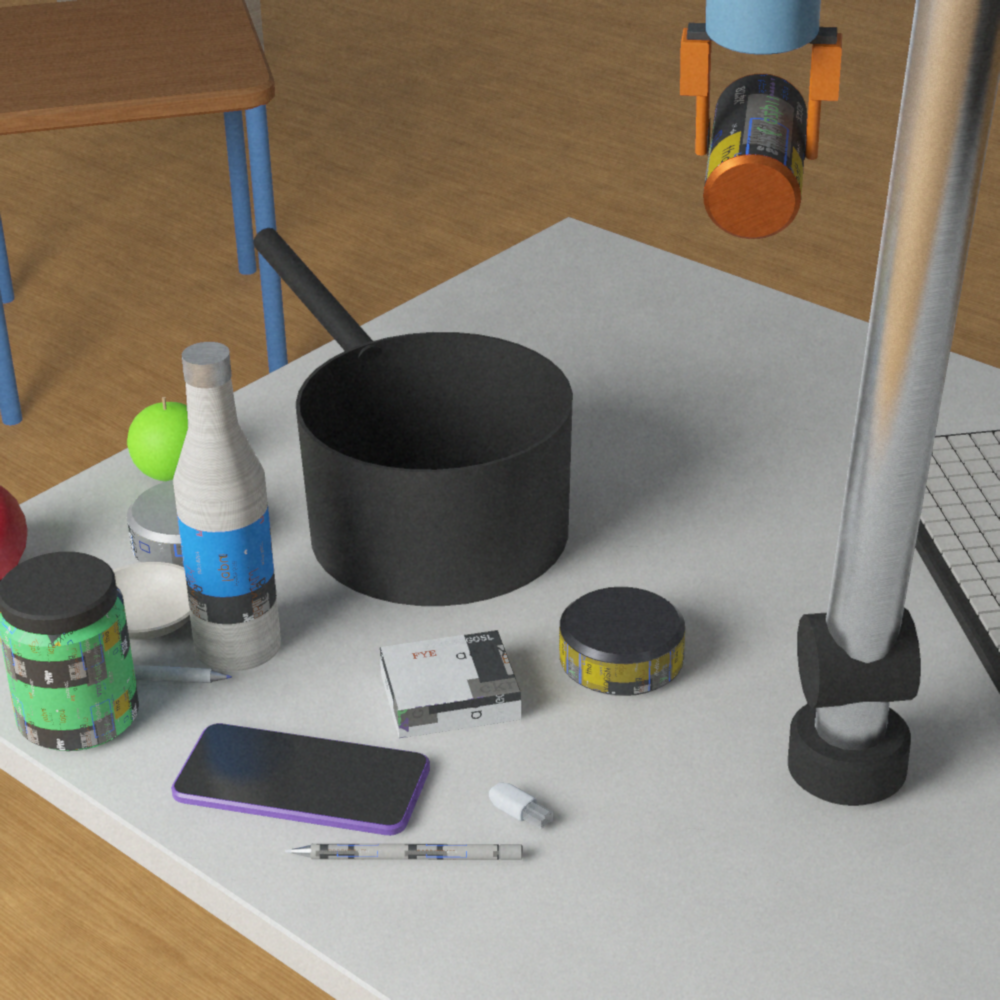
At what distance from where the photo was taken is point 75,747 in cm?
131.2

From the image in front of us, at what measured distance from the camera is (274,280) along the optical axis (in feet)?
9.295

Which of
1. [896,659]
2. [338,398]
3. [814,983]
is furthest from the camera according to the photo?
[338,398]

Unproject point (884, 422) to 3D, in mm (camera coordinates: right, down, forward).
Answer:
(207, -42, 1097)

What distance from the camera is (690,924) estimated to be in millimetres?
1181

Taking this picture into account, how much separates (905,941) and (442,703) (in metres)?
0.332

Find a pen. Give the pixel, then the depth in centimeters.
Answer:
(178, 674), 137.5 centimeters

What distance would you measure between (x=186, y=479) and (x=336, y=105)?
8.559ft

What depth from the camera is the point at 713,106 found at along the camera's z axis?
3.784m

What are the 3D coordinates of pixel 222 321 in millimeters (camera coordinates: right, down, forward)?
(-424, -272, 3108)

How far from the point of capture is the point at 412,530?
1.411 metres

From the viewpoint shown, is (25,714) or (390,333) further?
(390,333)

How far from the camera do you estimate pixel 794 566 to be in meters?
1.481

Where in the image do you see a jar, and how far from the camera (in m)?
(67, 651), 1.271 m

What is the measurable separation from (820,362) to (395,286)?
1.542 meters

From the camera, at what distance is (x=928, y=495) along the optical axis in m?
1.526

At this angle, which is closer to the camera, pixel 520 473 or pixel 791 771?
pixel 791 771

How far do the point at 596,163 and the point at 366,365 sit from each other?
6.921 ft

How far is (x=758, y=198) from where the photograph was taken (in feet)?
4.500
